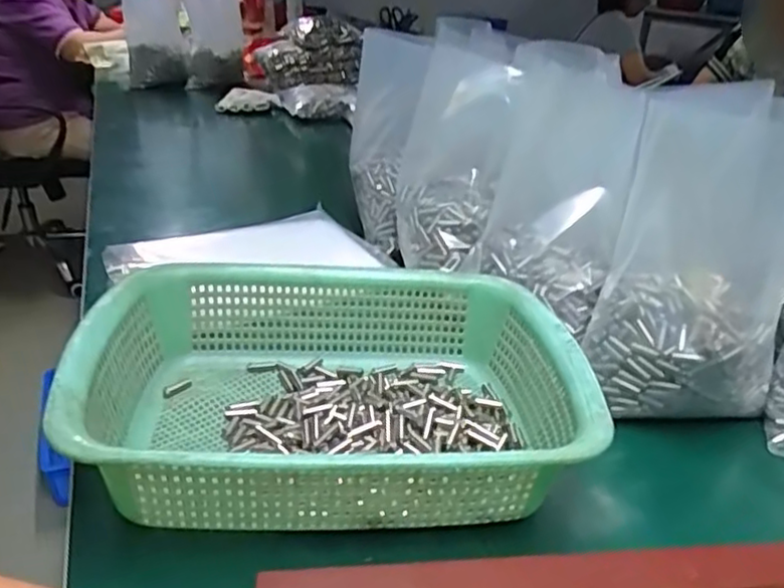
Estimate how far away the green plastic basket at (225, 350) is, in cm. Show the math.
Edge pixels: (45, 403), (609, 407)
True size ≈ 35.8 cm
Size in the image = √((609 - 45)² + (407 - 403)²) = 564 px
Focal length ≈ 660 px
Depth = focal length · true size / size in the image = 660 · 35.8 / 564 = 41.9 cm
